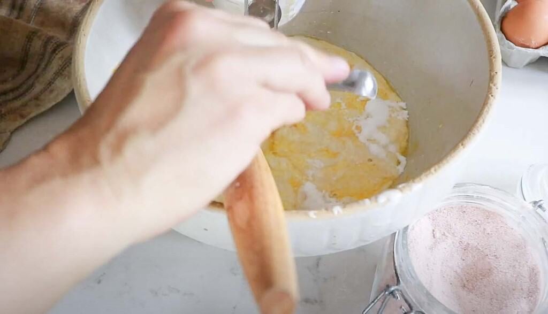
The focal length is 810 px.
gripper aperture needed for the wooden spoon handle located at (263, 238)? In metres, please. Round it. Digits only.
0.03

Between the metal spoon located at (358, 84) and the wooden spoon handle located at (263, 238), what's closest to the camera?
wooden spoon handle

